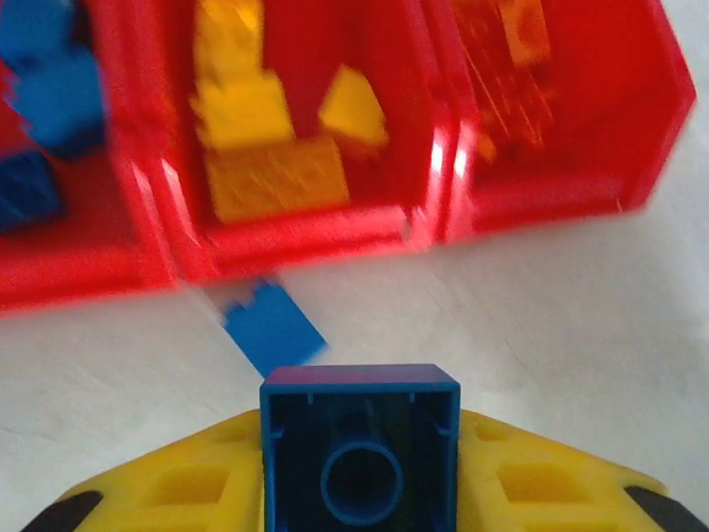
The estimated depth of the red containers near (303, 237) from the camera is 21.3 centimeters.
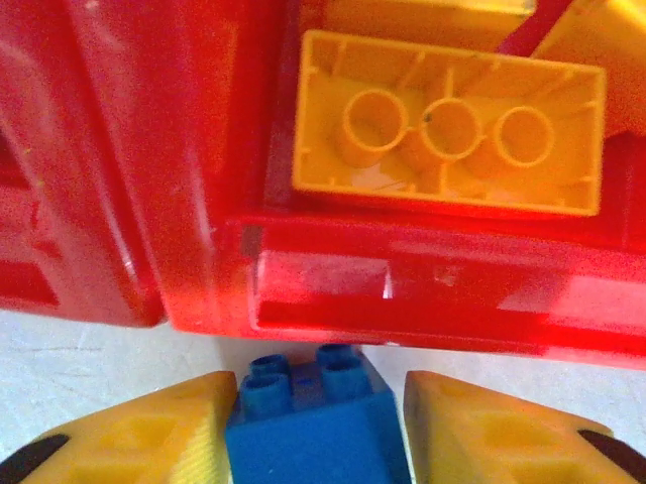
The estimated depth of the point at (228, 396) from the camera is 8.2 centimeters.
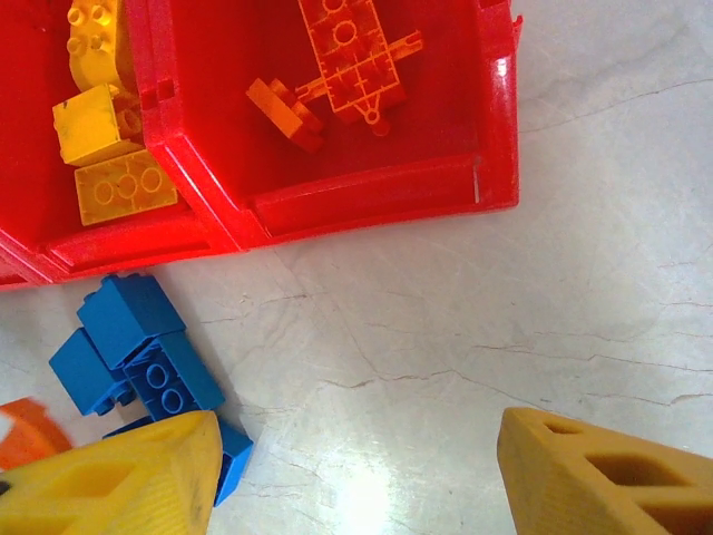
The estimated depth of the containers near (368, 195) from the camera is 16.8 centimeters.
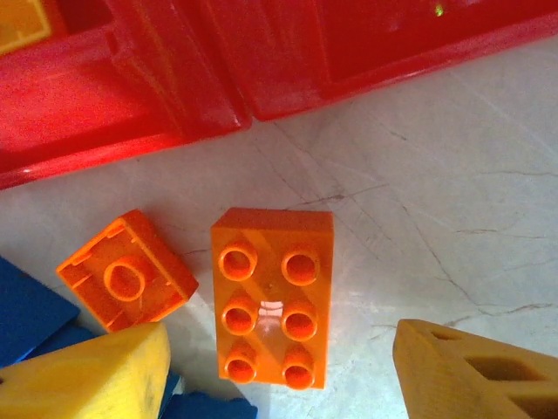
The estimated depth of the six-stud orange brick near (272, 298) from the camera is 9.0 centimeters.
